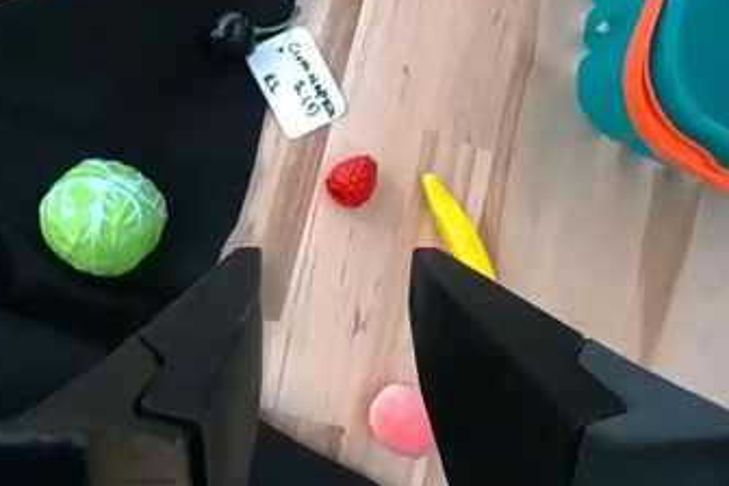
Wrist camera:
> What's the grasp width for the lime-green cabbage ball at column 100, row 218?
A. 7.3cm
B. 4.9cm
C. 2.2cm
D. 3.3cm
B
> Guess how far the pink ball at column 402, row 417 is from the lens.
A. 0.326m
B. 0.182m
A
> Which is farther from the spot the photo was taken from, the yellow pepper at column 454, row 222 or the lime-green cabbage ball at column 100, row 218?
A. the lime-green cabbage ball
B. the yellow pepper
B
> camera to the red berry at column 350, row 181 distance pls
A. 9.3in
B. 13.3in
B
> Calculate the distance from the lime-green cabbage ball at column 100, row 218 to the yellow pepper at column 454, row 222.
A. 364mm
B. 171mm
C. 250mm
B
